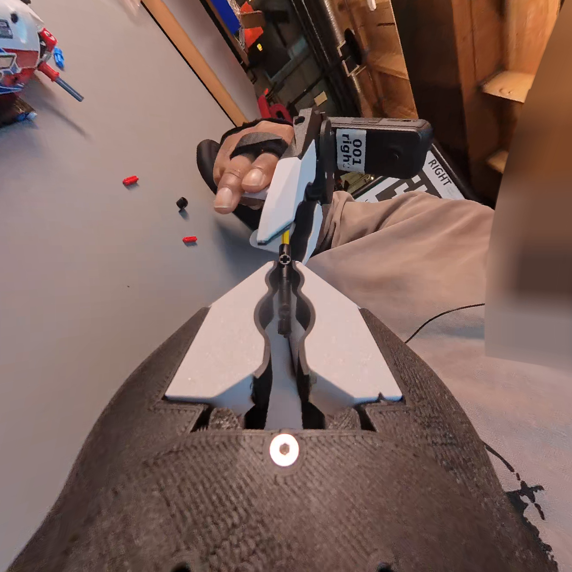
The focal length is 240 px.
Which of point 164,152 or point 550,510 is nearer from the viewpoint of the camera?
point 550,510

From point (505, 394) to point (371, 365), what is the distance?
7.78 inches

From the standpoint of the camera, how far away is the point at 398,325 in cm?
25.2

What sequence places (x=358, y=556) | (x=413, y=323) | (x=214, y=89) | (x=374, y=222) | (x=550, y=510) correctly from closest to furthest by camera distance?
(x=358, y=556) → (x=550, y=510) → (x=413, y=323) → (x=374, y=222) → (x=214, y=89)

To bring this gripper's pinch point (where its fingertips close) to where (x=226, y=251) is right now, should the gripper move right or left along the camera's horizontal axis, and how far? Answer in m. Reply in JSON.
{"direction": "left", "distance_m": 0.064}

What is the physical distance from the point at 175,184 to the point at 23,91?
10.8 cm

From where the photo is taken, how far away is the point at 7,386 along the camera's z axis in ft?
0.28

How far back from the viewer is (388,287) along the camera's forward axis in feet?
0.92

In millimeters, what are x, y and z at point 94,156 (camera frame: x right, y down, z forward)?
(-136, -92, 170)

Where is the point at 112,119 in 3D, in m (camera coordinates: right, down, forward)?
(-0.150, -0.144, 0.208)

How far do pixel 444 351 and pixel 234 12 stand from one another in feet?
9.58

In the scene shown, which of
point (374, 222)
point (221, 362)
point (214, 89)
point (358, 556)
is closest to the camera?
point (358, 556)

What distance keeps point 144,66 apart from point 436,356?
0.49 m

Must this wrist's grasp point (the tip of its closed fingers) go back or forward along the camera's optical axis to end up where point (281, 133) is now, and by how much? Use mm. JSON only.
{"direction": "forward", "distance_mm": 42}

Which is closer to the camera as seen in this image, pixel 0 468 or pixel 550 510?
pixel 0 468

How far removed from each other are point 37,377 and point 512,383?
0.970ft

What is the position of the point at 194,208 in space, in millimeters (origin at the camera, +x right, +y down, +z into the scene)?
(-95, -80, 248)

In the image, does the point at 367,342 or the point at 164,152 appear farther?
the point at 164,152

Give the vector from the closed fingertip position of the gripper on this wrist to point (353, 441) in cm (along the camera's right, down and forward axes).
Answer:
(1.5, 4.8, -10.1)

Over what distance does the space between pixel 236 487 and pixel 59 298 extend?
0.394ft

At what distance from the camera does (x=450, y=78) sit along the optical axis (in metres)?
3.21

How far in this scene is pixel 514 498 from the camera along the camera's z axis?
0.17 meters

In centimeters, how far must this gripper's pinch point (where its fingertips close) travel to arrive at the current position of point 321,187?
10.7

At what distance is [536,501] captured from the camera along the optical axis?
16.1 centimetres

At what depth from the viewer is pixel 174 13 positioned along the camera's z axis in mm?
519

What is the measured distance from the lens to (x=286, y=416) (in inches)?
8.15

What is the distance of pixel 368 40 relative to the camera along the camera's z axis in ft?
16.34
